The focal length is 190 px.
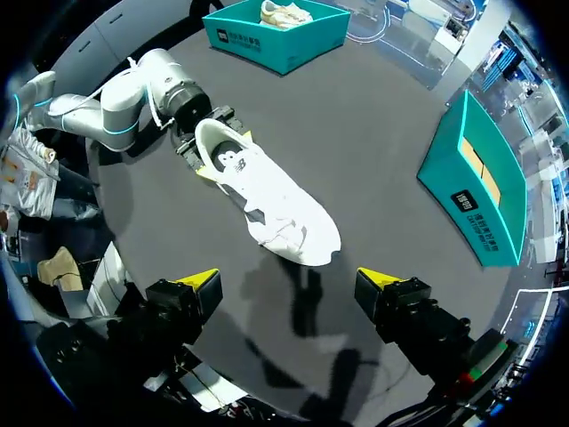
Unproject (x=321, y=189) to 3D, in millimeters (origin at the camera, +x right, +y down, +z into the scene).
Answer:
(60, -27, 341)

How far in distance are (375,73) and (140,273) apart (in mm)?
810

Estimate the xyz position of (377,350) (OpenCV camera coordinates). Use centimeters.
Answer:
(18.5, 30.3, 27.0)

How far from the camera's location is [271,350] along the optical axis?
0.277 metres

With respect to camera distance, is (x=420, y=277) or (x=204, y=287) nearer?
(x=204, y=287)

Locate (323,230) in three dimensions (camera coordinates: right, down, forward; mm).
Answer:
(49, 37, 261)

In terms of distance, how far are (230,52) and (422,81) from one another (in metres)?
0.650

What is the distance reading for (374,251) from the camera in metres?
0.315

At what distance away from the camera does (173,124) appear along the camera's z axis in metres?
0.381

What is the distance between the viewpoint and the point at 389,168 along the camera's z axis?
349 mm

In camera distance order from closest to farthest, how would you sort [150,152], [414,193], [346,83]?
[414,193], [150,152], [346,83]

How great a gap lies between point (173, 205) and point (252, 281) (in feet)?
0.720

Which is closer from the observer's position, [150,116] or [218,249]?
[218,249]

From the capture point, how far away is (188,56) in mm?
459

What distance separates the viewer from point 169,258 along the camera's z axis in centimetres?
31.4

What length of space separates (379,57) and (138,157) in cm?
79.6

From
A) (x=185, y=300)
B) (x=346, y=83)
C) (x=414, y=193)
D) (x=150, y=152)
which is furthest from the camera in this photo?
(x=346, y=83)

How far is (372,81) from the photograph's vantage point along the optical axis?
405mm

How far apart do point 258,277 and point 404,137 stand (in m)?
0.440

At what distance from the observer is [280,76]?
40.8 centimetres

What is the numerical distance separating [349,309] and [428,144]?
0.424 m

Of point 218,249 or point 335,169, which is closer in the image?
point 218,249

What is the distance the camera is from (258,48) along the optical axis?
36.0cm
